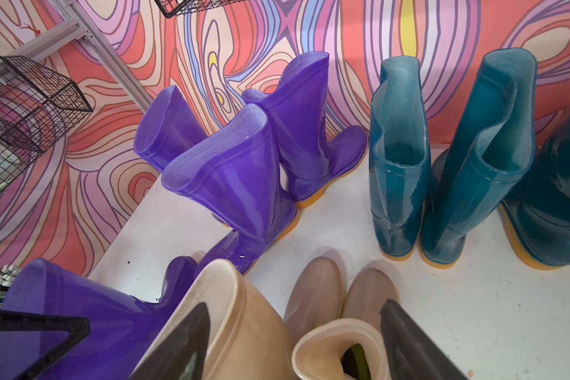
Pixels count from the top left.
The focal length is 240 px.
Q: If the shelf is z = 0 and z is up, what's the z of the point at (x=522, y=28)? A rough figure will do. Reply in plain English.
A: It's 21 cm up.
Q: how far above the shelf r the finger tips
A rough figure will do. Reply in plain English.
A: I'd estimate 35 cm.
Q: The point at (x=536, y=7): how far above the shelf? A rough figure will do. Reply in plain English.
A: Its height is 23 cm.
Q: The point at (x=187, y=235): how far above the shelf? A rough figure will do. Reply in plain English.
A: It's 0 cm up.
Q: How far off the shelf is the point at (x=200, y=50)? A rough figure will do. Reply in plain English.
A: Its height is 25 cm.
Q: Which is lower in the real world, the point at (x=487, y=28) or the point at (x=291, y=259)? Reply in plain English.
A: The point at (x=291, y=259) is lower.
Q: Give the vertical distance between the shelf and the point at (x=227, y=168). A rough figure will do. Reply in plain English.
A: It's 24 cm up.
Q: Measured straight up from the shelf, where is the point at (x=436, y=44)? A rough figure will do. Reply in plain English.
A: It's 20 cm up.
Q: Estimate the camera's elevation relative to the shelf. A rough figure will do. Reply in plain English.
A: It's 45 cm up.
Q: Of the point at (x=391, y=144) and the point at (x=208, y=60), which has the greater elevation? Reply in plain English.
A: It's the point at (x=391, y=144).
